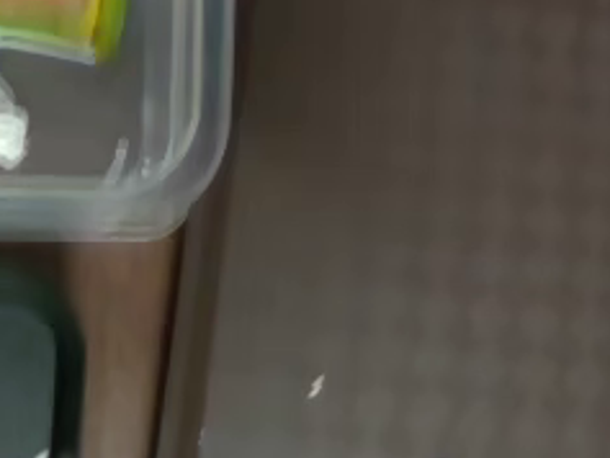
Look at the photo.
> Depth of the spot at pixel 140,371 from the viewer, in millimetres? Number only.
270
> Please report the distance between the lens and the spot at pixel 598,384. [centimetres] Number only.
30.7
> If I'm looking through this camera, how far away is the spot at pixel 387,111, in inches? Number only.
11.8
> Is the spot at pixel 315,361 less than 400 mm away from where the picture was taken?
yes
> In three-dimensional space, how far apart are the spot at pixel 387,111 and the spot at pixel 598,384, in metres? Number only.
0.116
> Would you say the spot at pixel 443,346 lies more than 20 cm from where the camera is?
yes
